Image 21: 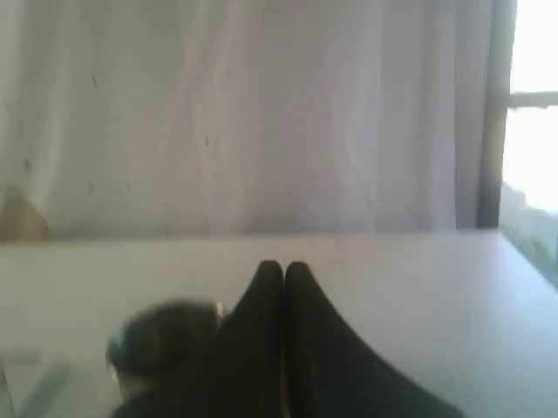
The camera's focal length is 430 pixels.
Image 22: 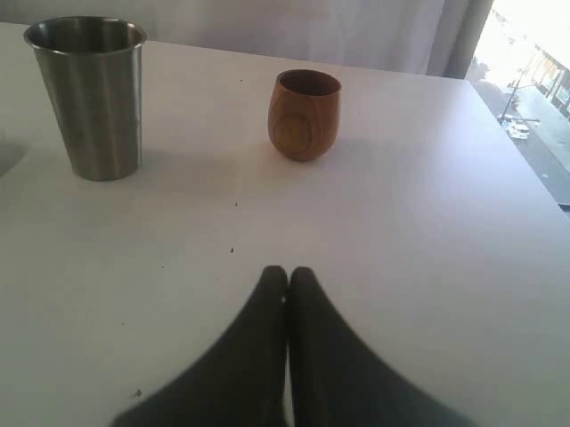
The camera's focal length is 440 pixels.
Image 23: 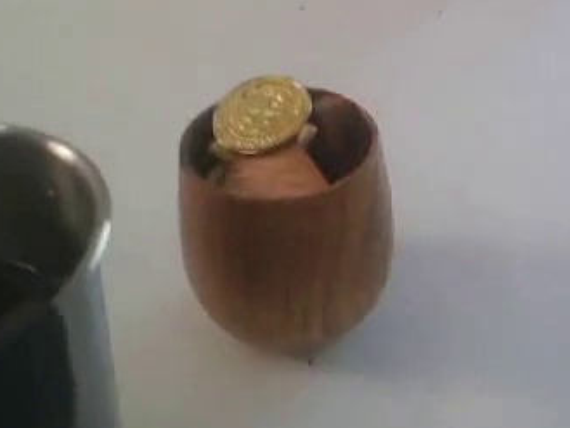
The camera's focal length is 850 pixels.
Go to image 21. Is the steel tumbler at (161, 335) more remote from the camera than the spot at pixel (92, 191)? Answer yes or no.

no

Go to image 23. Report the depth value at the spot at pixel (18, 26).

543 mm

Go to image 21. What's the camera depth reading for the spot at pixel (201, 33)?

733 mm

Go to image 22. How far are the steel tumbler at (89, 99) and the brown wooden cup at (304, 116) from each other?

185 mm

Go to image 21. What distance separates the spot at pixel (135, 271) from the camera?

665 mm

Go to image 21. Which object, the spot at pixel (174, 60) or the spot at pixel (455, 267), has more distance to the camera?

the spot at pixel (174, 60)

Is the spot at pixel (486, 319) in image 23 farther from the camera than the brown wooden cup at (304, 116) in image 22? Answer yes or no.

no

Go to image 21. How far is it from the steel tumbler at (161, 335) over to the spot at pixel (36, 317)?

288 mm

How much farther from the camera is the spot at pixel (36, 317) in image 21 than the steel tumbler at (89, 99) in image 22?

231 mm

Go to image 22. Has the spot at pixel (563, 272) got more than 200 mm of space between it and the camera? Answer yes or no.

yes

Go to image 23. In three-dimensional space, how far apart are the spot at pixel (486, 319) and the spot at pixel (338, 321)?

71 mm

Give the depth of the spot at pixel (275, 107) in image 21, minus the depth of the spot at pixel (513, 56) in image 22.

-1072 mm

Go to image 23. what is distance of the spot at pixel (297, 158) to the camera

275 mm

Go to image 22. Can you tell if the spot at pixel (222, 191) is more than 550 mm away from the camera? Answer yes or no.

no

